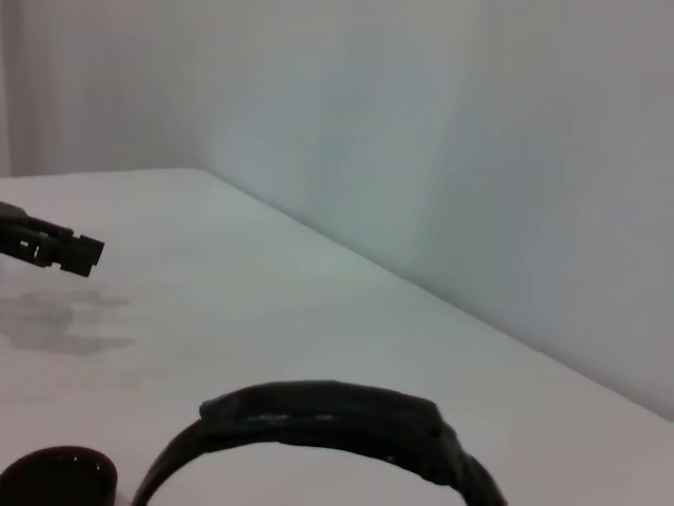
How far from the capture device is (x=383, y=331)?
54.2 centimetres

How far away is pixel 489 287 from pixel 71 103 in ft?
3.184

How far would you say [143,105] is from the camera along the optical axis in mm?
1018

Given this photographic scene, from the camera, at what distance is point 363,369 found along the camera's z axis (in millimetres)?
482

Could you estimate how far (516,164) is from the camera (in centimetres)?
54.5

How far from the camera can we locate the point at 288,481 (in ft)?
1.190

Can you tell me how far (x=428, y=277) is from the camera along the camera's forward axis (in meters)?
0.643

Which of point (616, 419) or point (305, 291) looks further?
point (305, 291)

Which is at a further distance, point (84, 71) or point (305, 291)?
point (84, 71)

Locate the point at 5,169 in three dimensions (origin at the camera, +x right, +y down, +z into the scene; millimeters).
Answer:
(-816, -206, 1553)

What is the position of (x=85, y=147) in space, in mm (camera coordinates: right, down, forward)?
(-490, -204, 1219)

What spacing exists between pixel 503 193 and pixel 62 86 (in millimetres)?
1006

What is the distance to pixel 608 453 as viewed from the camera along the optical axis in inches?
16.78

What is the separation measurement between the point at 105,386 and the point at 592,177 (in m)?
0.387

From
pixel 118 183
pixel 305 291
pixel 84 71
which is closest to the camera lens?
pixel 305 291

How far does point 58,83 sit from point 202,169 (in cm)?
52.2

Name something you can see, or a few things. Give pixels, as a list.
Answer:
- handle [328,416]

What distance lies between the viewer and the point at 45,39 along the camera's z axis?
1.264 metres
